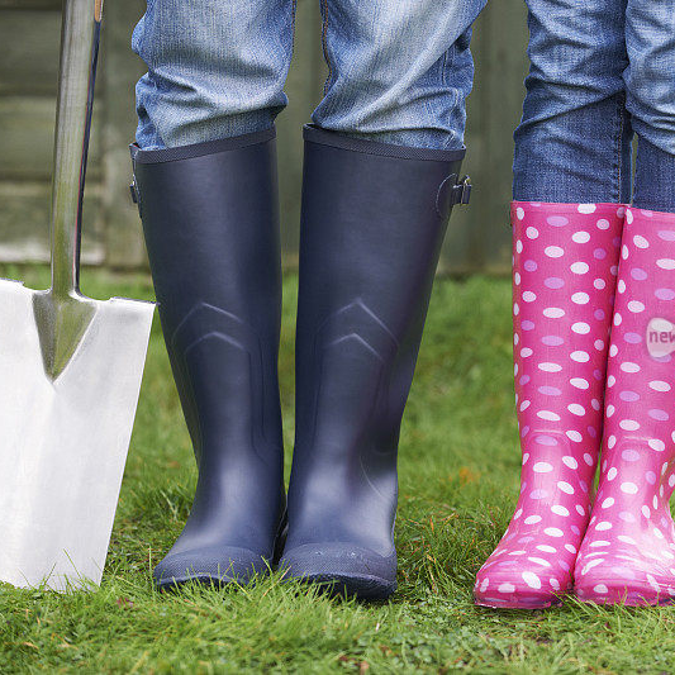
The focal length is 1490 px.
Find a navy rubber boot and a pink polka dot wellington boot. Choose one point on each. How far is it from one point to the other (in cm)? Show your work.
Navy rubber boot: at (360, 347), depth ≈ 127.9 cm
Pink polka dot wellington boot: at (554, 391), depth ≈ 130.6 cm
Offset in the image plane ≈ 17.3 cm
Depth offset = 130.6 − 127.9 = 2.7 cm
Distance = √(offset in the image plane² + depth offset²) = √(17.3² + 2.7²) = 17.5 cm
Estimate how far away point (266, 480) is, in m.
1.295
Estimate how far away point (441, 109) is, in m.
1.268
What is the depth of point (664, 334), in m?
1.274
